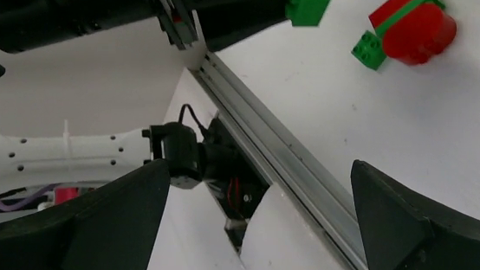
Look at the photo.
Is the red lego at (426, 31) supposed to come closer to the camera or go farther from the camera to get to the green brick at (308, 5)? Closer.
Is the gripper to the left or right of the red lego at (426, 31) in the image? Left.
Which way, left or right, should the red lego at (426, 31) be dragged across the image to reach the green brick at (308, 5)? Left.
